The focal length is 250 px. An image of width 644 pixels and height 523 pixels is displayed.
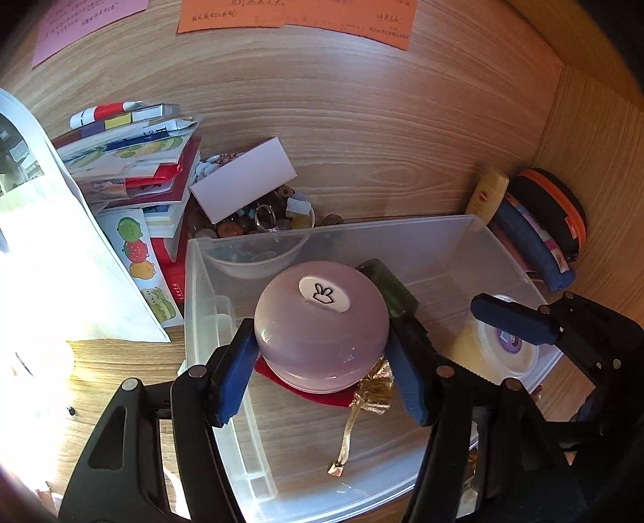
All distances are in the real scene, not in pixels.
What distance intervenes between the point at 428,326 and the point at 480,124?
26.7cm

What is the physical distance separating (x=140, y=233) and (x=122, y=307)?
55 mm

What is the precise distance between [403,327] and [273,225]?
0.403 feet

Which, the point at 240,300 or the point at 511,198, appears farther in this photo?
the point at 511,198

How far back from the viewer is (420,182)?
0.956 ft

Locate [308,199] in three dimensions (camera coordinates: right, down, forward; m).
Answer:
(-0.015, -0.066, 0.265)

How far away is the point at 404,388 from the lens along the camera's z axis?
8.0cm

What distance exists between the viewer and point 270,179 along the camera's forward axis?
161 mm

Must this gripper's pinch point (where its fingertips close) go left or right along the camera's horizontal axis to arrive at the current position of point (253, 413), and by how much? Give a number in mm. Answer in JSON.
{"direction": "left", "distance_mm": 46}

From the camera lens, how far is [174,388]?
61 mm

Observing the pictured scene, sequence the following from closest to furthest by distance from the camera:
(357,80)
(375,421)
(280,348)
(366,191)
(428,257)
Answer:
1. (280,348)
2. (375,421)
3. (357,80)
4. (428,257)
5. (366,191)

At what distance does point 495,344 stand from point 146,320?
0.237 metres

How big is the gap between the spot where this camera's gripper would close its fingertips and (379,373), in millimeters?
55

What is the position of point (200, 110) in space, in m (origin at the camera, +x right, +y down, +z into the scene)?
(-0.105, -0.129, 0.165)

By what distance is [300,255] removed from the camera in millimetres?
180

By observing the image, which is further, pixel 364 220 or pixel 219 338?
pixel 364 220

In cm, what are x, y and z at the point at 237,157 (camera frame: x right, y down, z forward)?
(-5.6, -6.8, 14.7)

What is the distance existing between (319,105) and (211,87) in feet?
0.323

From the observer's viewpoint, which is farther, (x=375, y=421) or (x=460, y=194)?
(x=460, y=194)

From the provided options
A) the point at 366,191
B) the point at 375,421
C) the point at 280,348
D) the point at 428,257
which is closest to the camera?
the point at 280,348

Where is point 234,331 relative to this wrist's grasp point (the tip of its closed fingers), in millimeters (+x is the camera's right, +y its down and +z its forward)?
(-68, 21, 47)

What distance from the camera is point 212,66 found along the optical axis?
0.140 metres

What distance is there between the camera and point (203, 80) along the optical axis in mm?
147

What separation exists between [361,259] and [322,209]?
10.1 centimetres

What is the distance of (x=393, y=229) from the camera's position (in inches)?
7.29

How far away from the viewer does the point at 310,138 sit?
21.7 cm

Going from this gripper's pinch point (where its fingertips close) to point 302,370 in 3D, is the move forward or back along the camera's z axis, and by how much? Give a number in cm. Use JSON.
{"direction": "back", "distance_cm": 4.6}
